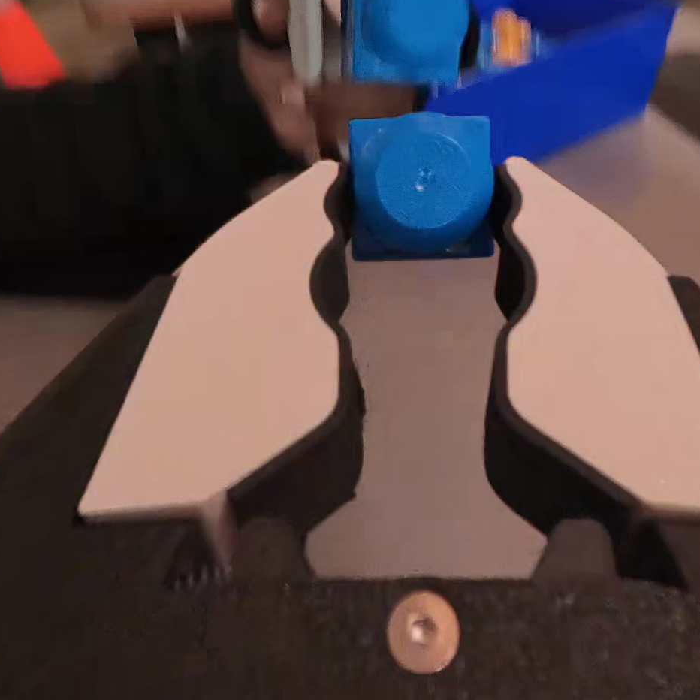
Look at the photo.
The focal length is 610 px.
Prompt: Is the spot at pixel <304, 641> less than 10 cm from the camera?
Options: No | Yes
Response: Yes

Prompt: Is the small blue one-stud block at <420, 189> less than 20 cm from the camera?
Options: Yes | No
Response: Yes

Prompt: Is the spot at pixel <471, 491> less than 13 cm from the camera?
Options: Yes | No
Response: No

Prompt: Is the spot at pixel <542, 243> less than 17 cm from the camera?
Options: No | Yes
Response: Yes

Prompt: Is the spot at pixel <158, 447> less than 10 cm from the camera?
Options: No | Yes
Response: Yes

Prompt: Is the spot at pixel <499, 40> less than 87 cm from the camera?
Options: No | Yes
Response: Yes

